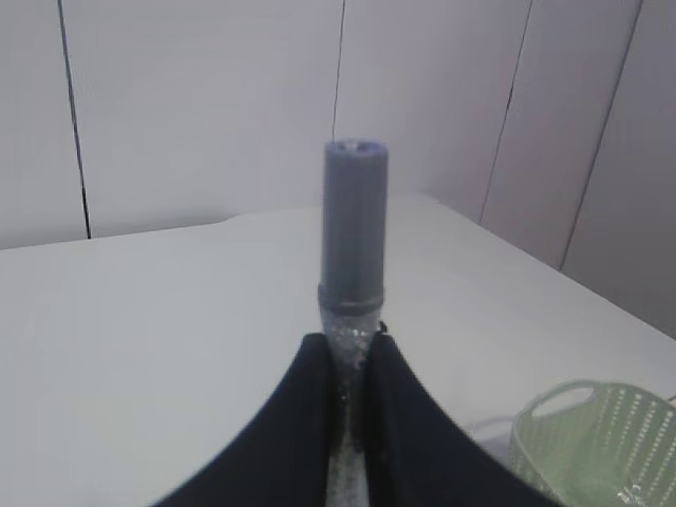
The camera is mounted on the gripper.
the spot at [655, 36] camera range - 41.8 inches.
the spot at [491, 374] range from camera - 22.1 inches.
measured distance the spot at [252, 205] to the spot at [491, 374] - 19.5 inches.
